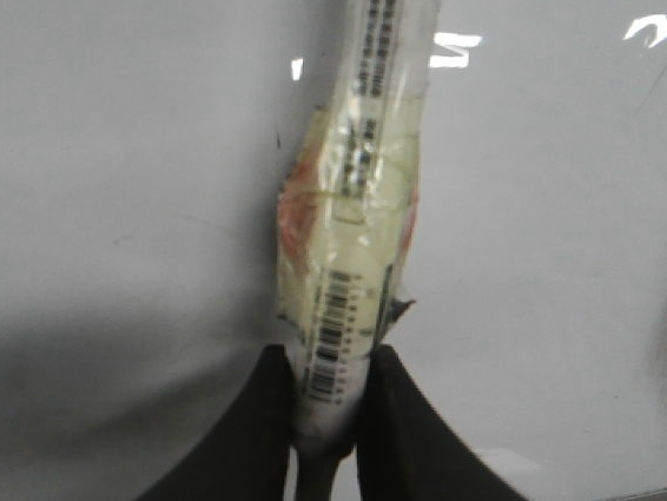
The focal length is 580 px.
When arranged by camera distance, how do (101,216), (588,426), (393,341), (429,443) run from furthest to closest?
(588,426)
(393,341)
(101,216)
(429,443)

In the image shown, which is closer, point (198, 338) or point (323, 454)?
point (323, 454)

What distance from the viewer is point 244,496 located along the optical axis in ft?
0.224

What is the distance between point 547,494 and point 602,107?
0.379 feet

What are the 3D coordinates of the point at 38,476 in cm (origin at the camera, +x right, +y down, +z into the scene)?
(-7.5, 5.7, 15.1)

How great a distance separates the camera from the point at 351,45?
0.299ft

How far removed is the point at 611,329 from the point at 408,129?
10.2 centimetres

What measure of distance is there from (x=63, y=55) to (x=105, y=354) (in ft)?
0.226

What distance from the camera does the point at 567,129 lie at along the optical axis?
138 mm

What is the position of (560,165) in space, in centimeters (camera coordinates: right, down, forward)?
(5.5, -2.1, 14.1)

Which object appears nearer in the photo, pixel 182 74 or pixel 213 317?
pixel 182 74

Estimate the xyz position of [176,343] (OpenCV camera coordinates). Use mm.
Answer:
(-38, 23, 143)

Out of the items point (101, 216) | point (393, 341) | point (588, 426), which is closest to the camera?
point (101, 216)

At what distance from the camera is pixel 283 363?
4.10 inches

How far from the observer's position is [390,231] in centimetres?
9.6

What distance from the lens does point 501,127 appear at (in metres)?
0.135

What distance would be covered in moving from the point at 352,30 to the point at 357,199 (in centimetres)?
2.7

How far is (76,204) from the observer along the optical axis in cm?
12.7

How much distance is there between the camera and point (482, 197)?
0.462ft

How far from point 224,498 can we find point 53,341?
0.292ft

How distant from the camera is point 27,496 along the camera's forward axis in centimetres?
15.3

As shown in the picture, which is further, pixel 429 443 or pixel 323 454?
pixel 323 454

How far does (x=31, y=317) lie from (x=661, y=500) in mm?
191
